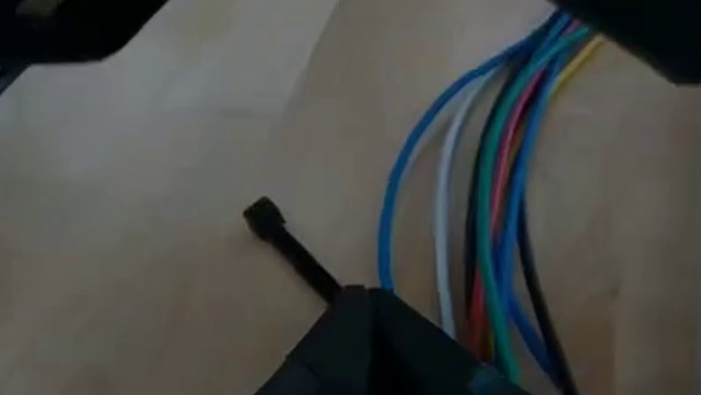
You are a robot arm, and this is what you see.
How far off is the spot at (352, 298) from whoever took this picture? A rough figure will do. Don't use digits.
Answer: ninety-nine millimetres
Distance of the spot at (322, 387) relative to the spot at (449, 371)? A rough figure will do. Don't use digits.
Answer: seventeen millimetres
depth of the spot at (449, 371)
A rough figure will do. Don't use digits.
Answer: seventy-three millimetres
